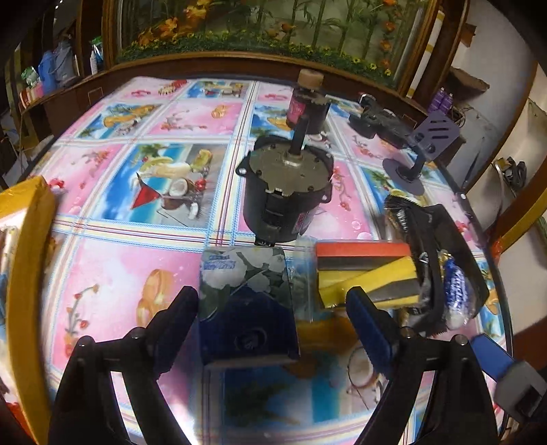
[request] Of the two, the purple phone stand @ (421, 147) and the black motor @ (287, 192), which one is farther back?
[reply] The purple phone stand.
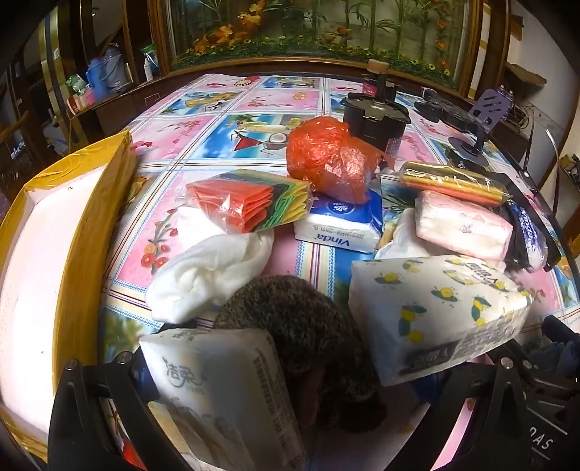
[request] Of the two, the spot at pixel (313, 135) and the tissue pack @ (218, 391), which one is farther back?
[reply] The spot at pixel (313, 135).
